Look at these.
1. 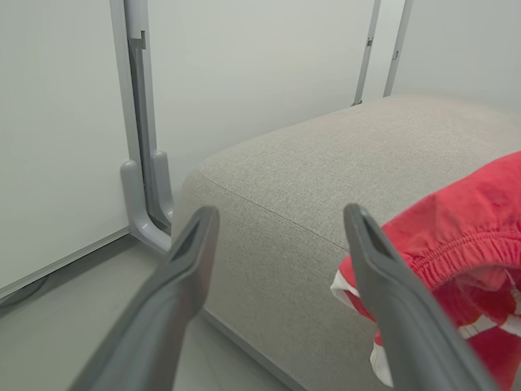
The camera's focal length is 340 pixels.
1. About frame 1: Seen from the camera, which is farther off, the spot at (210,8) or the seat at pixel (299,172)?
The spot at (210,8)
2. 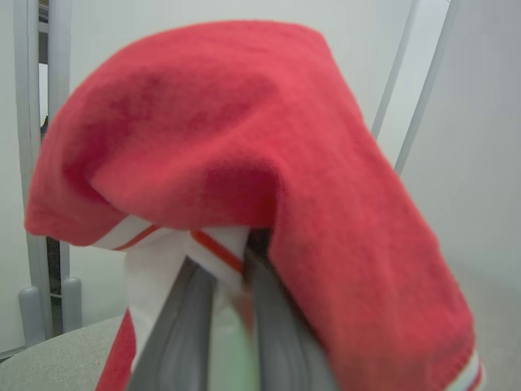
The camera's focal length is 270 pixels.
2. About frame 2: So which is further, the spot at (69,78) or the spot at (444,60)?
The spot at (444,60)
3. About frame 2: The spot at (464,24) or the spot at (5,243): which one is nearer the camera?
The spot at (5,243)
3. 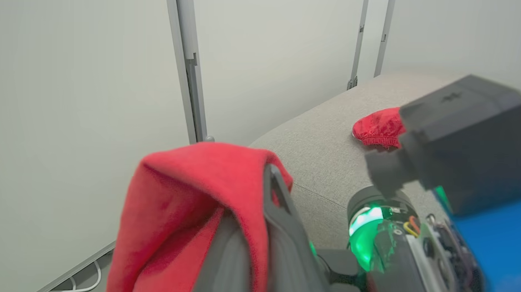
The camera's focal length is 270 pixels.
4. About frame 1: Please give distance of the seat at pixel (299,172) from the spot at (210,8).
51.5 cm
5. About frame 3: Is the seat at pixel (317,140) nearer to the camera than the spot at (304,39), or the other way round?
The seat at pixel (317,140)
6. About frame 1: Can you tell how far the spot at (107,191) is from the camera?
74.4 cm
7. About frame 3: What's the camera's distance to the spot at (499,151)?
6.6 cm
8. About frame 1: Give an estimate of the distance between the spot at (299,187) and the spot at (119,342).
39.1 cm
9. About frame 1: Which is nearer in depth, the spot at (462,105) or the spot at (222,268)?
The spot at (222,268)
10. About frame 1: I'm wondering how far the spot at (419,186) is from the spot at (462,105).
67.5 cm
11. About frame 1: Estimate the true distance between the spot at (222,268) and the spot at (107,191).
39.0 cm
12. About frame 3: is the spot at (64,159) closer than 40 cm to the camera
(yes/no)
No
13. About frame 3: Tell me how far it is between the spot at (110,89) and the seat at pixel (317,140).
46.8 cm
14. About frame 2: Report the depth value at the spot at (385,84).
98.2 cm
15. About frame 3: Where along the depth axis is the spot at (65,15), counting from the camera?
50.1 cm
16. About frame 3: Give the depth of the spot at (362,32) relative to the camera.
143.4 cm
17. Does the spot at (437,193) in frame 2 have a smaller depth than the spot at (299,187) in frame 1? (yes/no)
No
